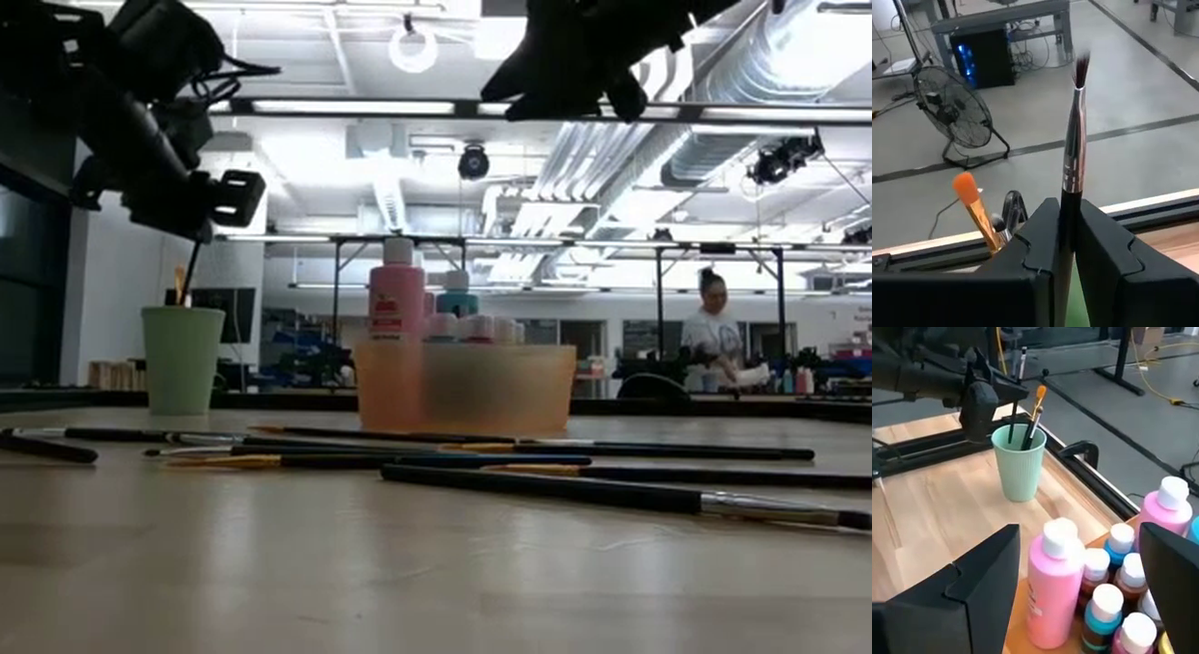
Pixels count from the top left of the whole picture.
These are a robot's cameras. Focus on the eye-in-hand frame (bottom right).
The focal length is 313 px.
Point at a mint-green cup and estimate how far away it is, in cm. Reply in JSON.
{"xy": [1018, 462], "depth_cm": 45.5}
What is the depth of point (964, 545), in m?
0.436
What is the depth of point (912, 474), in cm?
54.9
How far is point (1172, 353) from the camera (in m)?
4.286
